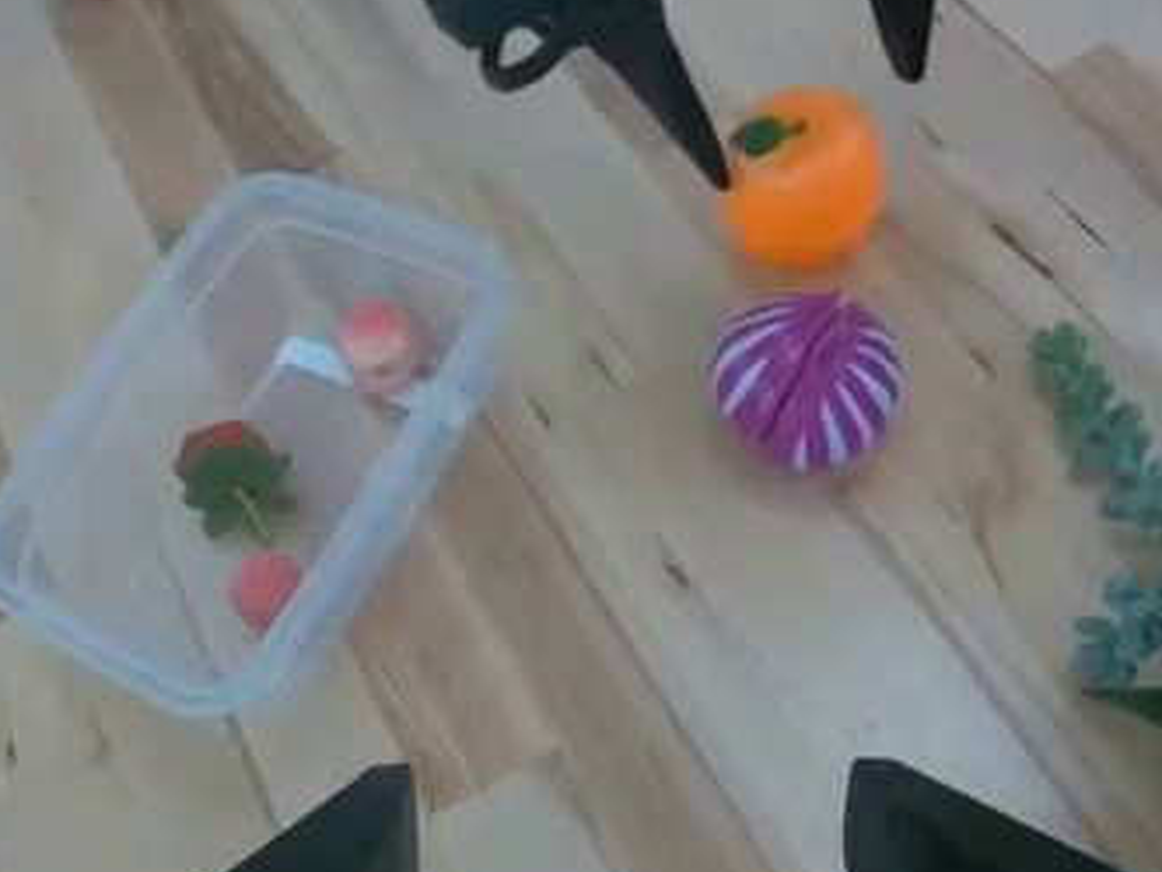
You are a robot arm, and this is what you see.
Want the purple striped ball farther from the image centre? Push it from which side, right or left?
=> left
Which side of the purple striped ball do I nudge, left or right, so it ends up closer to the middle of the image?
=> right
